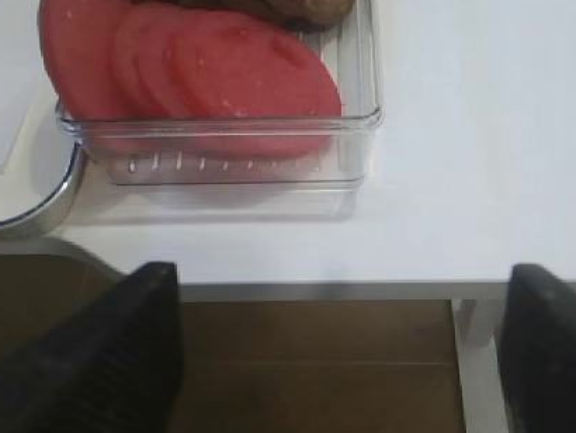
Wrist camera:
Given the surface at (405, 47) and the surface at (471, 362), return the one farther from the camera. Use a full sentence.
When the surface at (405, 47) and the surface at (471, 362) are compared by camera distance, the farther is the surface at (471, 362).
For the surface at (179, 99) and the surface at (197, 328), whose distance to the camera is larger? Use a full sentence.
From the camera's viewpoint, the farther of the surface at (179, 99) and the surface at (197, 328) is the surface at (197, 328).
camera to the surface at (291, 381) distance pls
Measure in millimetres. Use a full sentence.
From the viewpoint of this photo, the surface at (291, 381) is 1088 mm away.
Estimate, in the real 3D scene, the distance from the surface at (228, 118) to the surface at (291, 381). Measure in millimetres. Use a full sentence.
Measured in 3D, the distance from the surface at (228, 118) to the surface at (291, 381) is 865 mm.
